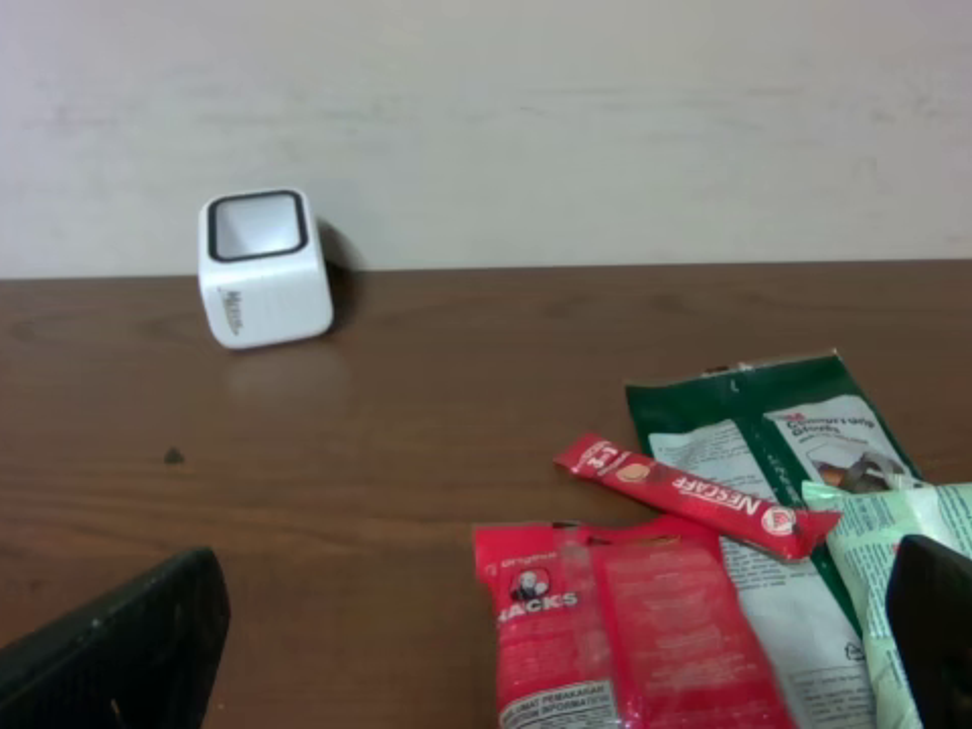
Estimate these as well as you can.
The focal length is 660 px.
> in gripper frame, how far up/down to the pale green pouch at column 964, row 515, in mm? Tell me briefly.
Move the gripper 98 mm down.
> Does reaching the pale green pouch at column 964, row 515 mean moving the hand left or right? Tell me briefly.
I'm going with right.
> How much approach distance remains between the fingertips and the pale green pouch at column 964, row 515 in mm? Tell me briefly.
I'd say 147 mm.
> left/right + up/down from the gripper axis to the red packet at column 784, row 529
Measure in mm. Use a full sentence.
It's 103 mm to the right and 114 mm down in the gripper's frame.
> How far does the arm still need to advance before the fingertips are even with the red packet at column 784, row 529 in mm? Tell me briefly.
Roughly 158 mm ahead of the tips.
